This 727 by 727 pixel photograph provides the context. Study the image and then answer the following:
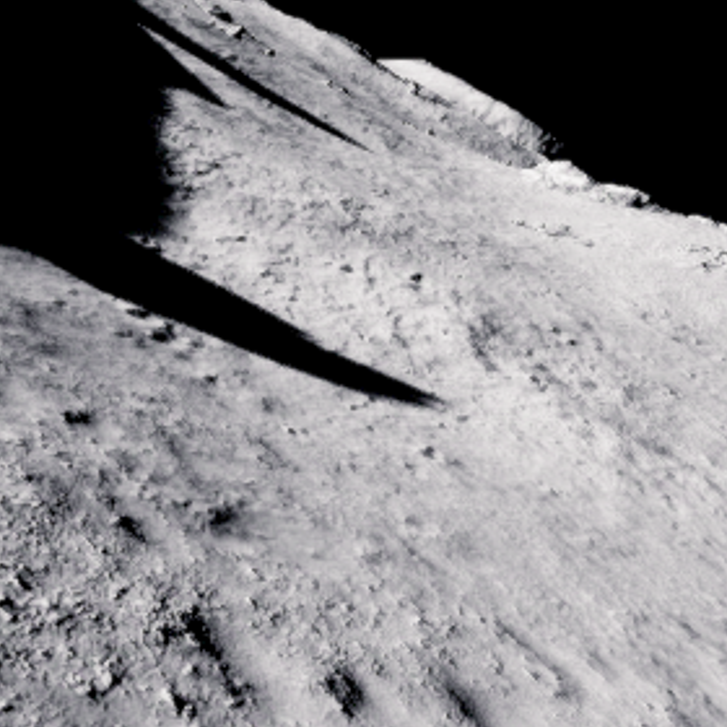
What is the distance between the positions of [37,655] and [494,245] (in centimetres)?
4392

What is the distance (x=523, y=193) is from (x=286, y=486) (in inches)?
2569

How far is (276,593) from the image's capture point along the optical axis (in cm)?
641

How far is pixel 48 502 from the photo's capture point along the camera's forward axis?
575 centimetres

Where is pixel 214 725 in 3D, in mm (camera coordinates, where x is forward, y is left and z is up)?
(4169, 786, -1881)

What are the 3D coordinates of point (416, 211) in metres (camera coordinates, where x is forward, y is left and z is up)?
(45.37, -2.61, 8.05)

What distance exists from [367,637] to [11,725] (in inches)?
137

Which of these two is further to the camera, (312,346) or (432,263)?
(432,263)

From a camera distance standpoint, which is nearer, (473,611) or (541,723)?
(541,723)

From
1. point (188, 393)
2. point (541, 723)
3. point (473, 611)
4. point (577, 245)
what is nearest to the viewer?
point (541, 723)

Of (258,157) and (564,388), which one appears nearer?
(564,388)

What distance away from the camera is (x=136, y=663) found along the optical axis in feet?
14.3

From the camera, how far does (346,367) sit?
63.0 feet

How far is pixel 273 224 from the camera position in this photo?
1183 inches

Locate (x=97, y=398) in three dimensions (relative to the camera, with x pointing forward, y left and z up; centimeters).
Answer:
(916, 305, -40)

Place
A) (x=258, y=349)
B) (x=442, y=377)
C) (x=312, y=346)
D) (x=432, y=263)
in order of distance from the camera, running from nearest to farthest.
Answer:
(x=258, y=349)
(x=312, y=346)
(x=442, y=377)
(x=432, y=263)

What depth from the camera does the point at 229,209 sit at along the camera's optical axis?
2939cm

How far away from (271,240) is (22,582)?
24327mm

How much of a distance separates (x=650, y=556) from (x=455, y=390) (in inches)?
303

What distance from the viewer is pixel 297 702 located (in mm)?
4872

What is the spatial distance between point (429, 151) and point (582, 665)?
7086cm

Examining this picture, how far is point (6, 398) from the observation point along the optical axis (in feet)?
24.6

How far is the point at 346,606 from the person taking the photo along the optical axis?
6866mm
